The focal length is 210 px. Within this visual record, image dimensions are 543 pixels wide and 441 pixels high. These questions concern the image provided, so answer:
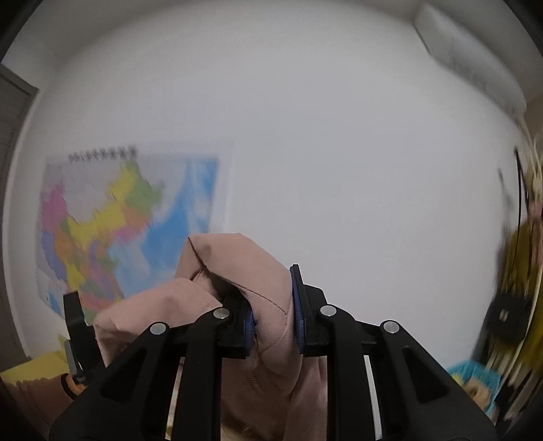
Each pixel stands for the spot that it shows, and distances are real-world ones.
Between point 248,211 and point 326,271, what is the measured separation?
0.699ft

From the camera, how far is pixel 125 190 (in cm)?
45.8

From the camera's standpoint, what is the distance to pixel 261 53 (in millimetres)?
478

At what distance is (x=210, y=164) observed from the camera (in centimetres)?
45.6

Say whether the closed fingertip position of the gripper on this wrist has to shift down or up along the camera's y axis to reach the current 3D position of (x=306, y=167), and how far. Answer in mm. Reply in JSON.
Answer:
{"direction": "up", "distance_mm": 156}

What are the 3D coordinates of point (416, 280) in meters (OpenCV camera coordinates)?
(0.363, 0.149, 0.420)

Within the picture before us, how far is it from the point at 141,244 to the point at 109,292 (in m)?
0.203

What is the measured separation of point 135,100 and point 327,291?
0.778 meters

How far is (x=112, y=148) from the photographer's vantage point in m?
0.471

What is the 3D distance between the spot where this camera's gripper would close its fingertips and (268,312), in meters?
0.049

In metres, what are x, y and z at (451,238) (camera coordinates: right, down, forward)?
(0.508, 0.051, 0.427)

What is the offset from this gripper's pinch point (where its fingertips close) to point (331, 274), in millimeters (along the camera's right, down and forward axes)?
(128, 81, 302)

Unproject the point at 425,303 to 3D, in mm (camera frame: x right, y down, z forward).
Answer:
(405, 218, 411)

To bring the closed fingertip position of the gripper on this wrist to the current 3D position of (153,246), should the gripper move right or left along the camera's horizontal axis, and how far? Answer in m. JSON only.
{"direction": "left", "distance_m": 0.283}

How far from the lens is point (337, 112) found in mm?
461

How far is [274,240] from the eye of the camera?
17.38 inches

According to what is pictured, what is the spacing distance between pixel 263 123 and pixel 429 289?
1.979ft

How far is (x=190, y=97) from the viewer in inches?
18.62

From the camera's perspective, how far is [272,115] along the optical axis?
46.3 centimetres

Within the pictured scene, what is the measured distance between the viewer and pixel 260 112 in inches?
18.27

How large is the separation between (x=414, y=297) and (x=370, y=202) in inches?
10.78

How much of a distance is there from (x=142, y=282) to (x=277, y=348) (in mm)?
498
